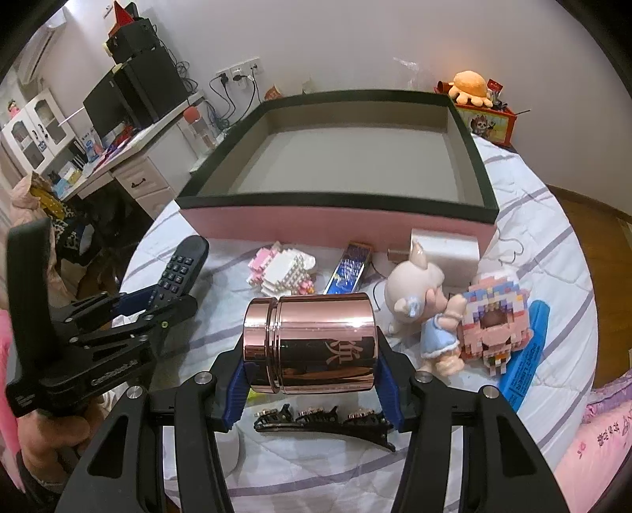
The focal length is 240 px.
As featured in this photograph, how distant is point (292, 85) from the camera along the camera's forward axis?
0.898 m

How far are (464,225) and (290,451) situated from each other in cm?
18.9

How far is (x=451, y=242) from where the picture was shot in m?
0.141

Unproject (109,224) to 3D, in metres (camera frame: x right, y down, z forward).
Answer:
(-1.309, -0.299, 1.159)

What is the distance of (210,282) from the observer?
21.7 cm

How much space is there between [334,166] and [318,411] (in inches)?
9.68

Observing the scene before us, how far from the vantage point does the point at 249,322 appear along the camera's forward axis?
0.306 feet

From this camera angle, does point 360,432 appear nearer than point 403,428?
No

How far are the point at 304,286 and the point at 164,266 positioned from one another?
0.584 feet

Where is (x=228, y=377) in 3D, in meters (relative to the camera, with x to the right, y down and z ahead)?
(-0.030, 0.038, 0.077)

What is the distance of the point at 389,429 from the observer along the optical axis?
0.119 meters

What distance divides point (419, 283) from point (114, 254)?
194.2 centimetres

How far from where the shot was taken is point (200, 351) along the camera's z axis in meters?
0.181

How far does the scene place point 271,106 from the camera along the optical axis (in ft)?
1.040

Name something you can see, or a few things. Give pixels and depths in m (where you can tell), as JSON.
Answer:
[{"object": "striped bedsheet", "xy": [525, 221]}, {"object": "pink block model", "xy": [494, 320], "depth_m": 0.120}, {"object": "silver box", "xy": [446, 257], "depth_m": 0.140}, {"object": "pink-white block toy", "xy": [284, 272], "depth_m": 0.176}, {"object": "blue flat box", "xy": [350, 268], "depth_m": 0.179}, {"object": "black hair clip", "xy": [324, 426], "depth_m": 0.127}]

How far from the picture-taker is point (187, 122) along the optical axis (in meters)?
0.877

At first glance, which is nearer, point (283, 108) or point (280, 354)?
point (280, 354)

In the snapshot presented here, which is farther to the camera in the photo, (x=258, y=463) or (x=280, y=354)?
(x=258, y=463)
